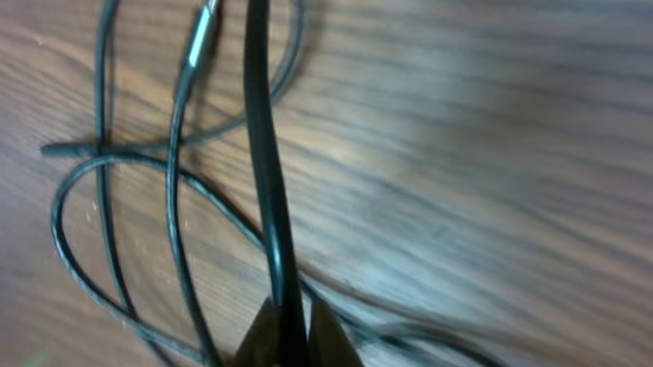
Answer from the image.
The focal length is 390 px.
Pixel (344,151) has a depth from the camera of 6 in.
From the viewpoint of this photo, pixel (111,172) is 8 in away.
Of pixel (165,279) and pixel (296,111), the shallower in depth is pixel (296,111).
